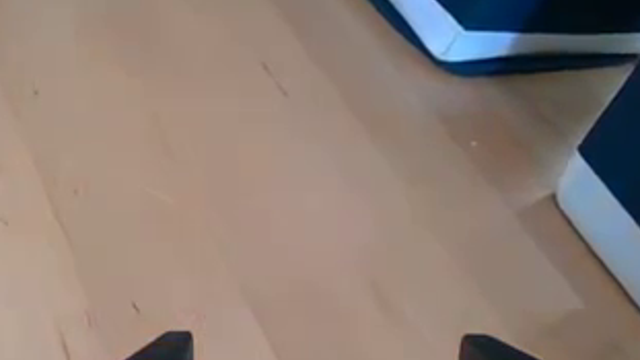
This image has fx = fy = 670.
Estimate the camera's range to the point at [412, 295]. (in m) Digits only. 0.244
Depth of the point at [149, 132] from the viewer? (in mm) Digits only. 249
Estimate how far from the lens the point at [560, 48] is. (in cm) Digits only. 39.4
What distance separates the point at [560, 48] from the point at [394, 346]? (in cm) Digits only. 23.9
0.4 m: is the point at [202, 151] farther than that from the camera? no
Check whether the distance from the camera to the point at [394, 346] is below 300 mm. yes
